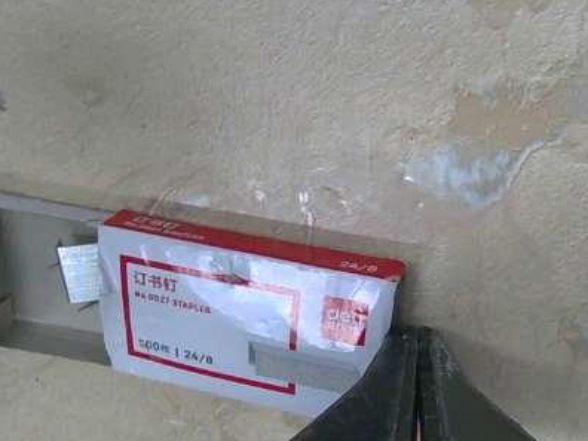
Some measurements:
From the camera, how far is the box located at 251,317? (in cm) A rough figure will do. about 15 centimetres
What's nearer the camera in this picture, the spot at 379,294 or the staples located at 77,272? the spot at 379,294
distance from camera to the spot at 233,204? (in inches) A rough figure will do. about 6 inches
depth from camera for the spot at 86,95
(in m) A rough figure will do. about 0.16 metres
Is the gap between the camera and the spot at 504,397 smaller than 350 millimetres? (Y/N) Y
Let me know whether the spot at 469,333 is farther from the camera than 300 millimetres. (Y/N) N
